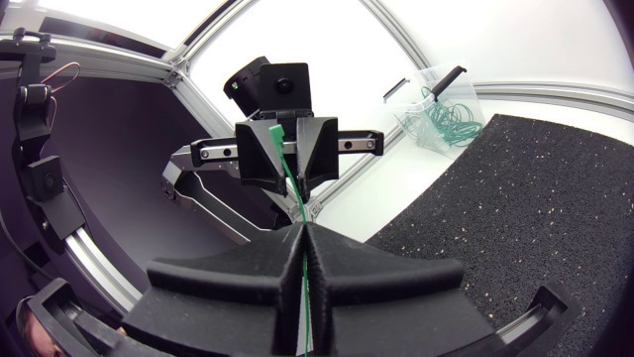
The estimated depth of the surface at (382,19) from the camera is 67.0 centimeters.
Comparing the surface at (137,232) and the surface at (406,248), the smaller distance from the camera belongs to the surface at (406,248).
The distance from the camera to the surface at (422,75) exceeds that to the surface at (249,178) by 41.5 centimeters.
